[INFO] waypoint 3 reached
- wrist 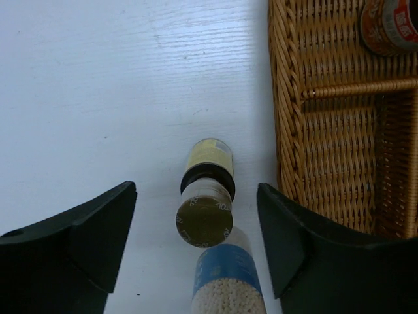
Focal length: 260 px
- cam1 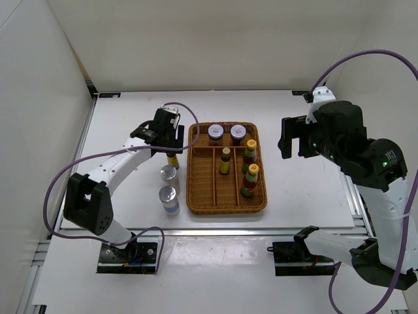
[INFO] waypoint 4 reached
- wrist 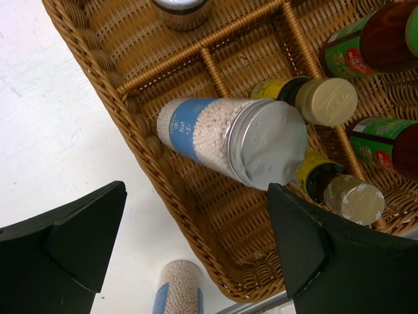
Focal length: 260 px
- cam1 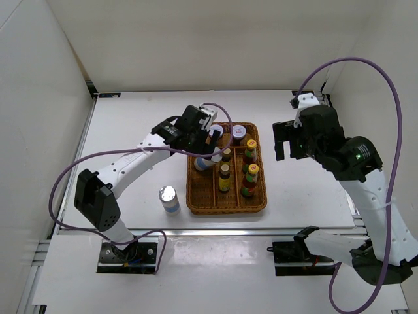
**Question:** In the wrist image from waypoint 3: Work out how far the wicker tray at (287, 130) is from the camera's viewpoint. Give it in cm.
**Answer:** 20.1 centimeters

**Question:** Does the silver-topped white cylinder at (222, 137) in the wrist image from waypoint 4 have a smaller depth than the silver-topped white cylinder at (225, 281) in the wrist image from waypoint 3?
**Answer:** yes

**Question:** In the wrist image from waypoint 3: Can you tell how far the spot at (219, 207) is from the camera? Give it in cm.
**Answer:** 12.1 centimeters

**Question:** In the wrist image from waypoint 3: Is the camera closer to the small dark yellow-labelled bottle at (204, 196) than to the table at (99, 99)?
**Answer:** yes

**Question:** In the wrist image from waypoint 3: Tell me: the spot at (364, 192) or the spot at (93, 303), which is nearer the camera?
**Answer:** the spot at (93, 303)

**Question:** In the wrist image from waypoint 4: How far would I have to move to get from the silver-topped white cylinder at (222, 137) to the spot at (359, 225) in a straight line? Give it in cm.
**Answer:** 9.5 centimeters

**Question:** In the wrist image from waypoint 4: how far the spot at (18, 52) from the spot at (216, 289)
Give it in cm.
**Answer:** 38.3 centimeters

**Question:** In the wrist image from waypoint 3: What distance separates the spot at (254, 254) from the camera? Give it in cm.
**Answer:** 29.1 centimeters

